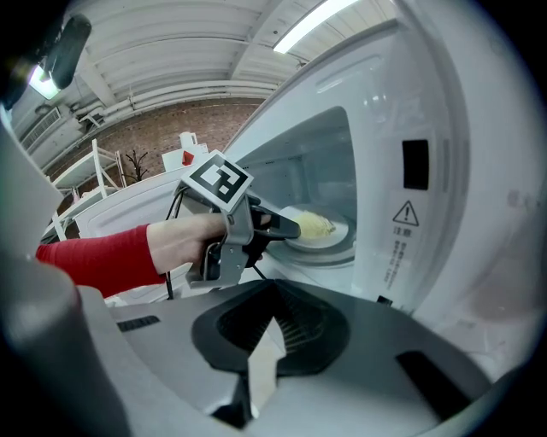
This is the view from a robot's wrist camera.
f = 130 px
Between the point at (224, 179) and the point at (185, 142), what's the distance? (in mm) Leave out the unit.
1604
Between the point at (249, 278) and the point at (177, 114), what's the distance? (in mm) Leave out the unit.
2441
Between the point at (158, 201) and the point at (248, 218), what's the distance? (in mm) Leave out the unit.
188
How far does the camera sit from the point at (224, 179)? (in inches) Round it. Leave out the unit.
6
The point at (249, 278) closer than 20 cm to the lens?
No.
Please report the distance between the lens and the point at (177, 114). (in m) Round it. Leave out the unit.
1.36
